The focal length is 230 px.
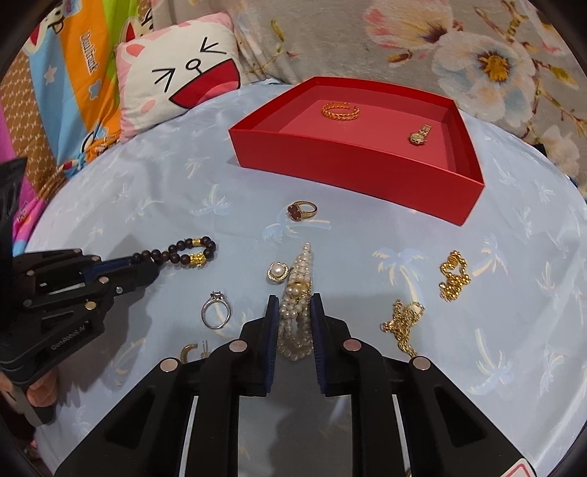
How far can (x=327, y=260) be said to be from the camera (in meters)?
0.154

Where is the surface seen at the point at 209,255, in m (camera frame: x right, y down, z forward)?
(-0.063, 0.007, 0.158)

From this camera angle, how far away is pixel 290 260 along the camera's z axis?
156 millimetres

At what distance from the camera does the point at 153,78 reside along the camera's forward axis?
1.129 feet

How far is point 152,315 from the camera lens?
5.26 inches

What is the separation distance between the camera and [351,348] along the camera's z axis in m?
0.076

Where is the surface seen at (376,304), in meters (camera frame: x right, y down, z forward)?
(0.050, 0.035, 0.130)

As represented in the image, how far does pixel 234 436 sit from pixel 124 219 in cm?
25.4

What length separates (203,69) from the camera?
1.261 ft

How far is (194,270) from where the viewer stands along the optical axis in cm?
15.6

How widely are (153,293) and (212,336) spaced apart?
0.209ft

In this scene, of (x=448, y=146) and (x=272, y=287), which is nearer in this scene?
(x=272, y=287)

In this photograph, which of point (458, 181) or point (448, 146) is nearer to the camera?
point (458, 181)

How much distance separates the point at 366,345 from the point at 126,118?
2.125 feet

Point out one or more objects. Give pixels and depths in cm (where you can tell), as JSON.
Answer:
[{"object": "pearl bracelet", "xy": [302, 264]}, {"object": "bead bracelet", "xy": [183, 254]}, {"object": "pearl earring", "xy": [277, 272], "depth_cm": 14.6}]

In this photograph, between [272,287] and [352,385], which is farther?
[272,287]

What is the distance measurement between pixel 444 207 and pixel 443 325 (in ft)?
0.323

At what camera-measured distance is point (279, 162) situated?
209 millimetres
